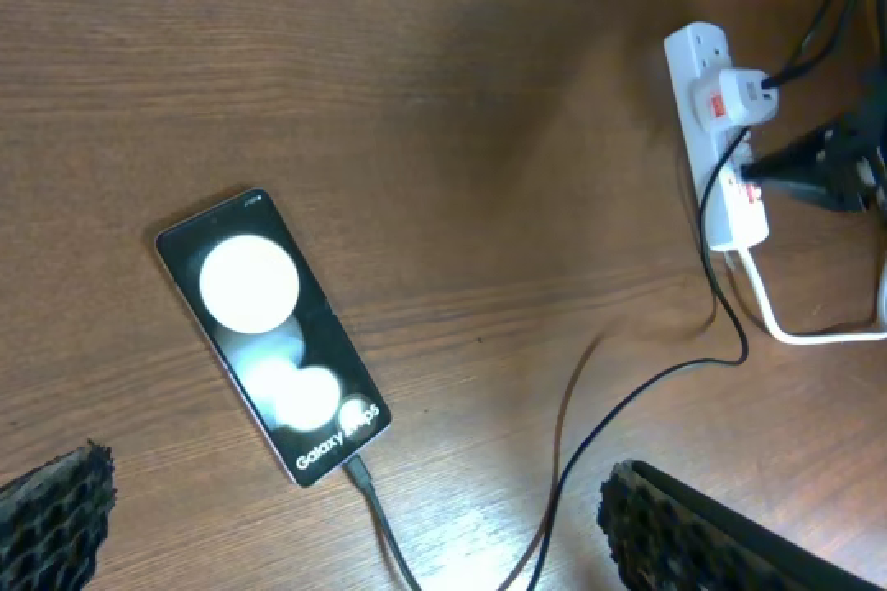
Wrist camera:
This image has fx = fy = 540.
Query: Along the gripper's pointing direction, how far is the fingertip plane from the phone @ (230, 255)? Answer in a sentence.
Result: The forward distance from the fingertips along the tool axis to the phone @ (230, 255) is 8.2 inches.
Query: How much left-right adjustment before the fingers are lined up with the phone @ (230, 255)? Answer in a sentence.
Result: The off-center distance of the phone @ (230, 255) from the gripper centerline is 3.1 inches to the left.
